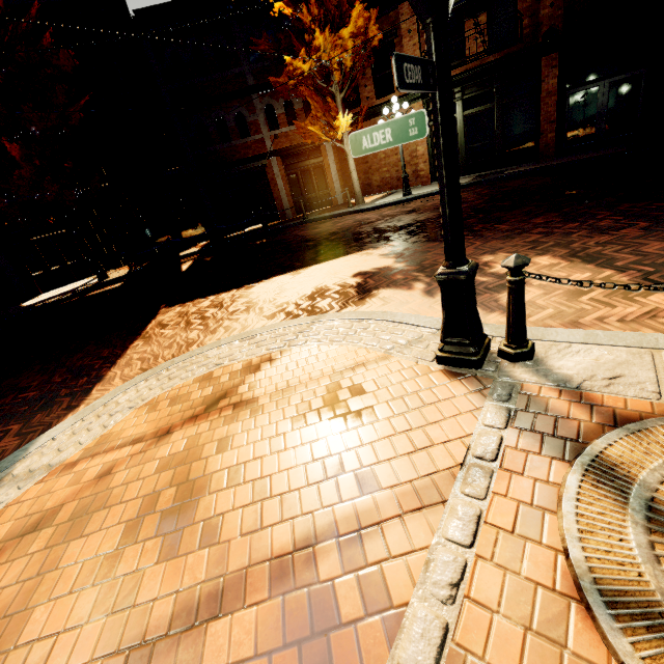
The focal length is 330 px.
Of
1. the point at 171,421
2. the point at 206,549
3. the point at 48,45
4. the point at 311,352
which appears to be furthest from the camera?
the point at 48,45

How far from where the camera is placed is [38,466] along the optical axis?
315cm

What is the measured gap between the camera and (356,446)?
7.86 feet

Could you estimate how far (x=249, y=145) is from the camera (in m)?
17.1

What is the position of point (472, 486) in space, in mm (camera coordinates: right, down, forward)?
(805, 882, 1900)

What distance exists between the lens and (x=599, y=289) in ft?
12.3

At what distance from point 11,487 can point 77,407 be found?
1560mm

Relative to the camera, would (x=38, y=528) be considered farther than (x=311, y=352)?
No

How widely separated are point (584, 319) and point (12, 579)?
16.5 ft

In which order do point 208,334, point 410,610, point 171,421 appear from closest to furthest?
point 410,610, point 171,421, point 208,334

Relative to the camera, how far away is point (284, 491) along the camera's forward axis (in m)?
2.20

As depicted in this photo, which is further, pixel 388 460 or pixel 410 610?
pixel 388 460

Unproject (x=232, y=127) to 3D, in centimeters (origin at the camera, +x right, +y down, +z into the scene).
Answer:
(-496, -1026, 1662)

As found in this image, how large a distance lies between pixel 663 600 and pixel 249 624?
1.73m

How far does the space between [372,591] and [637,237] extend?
5908 mm

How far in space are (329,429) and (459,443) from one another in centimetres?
96

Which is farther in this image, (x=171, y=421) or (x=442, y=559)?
(x=171, y=421)

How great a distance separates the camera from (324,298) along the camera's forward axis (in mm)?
5832

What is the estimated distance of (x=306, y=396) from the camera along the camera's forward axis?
124 inches

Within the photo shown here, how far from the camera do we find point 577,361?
8.54ft

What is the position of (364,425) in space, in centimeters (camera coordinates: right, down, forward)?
(25, 73, 257)

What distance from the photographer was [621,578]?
1.37m

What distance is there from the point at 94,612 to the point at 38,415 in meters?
3.70
